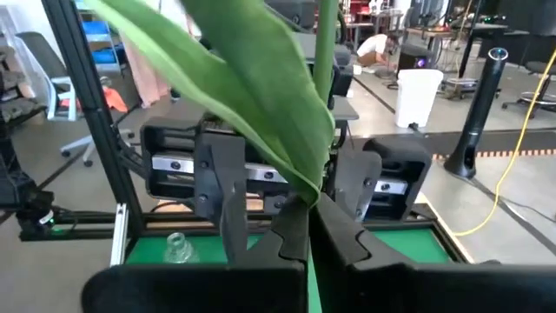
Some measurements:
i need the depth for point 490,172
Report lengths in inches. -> Around 101.4in
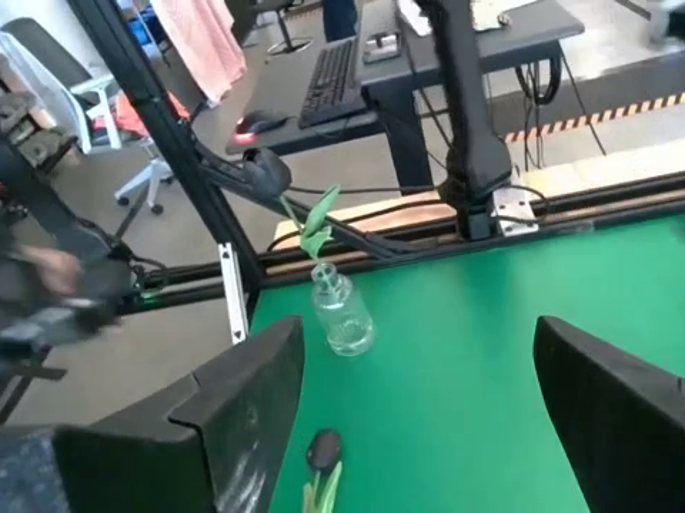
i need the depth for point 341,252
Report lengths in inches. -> Around 29.9in
